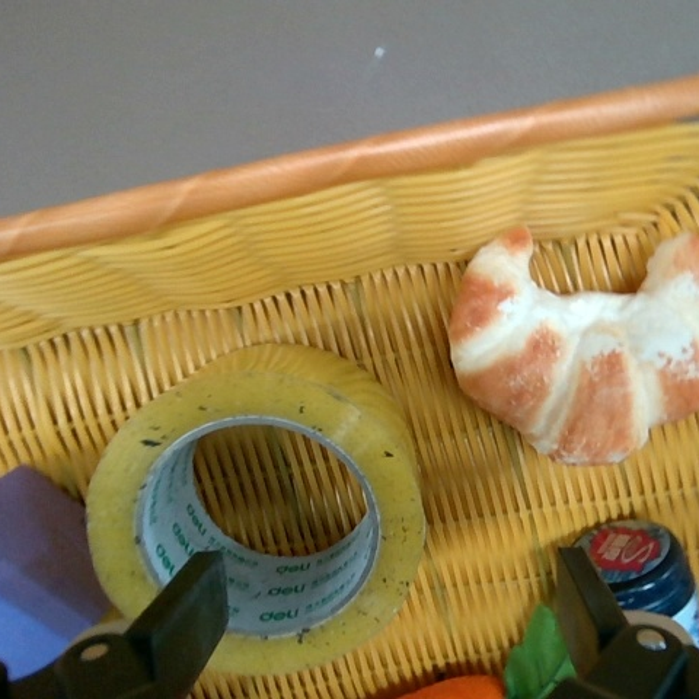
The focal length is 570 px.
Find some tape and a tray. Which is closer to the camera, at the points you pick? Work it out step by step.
Tape: at (399, 497), depth ≈ 18.9 cm
Tray: at (399, 153), depth ≈ 15.1 cm
Comparison: 15.1 < 18.9
Closer: tray
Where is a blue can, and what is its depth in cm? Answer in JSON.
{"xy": [638, 570], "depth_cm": 21.2}
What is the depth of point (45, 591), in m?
0.19
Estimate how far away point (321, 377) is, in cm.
18.7
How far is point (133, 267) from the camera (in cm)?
17.3
